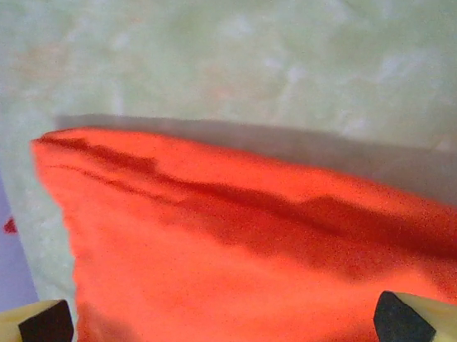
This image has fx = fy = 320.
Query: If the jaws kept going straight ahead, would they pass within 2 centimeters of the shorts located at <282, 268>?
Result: No
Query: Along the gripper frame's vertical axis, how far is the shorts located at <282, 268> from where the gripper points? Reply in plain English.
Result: The up/down move of the end effector in its own frame that lines it up with the shorts located at <282, 268> is 2.5 centimeters down.
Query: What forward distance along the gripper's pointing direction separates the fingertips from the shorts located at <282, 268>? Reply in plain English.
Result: Along the tool axis, the shorts located at <282, 268> sits beyond the tool tip by 5.0 centimeters.
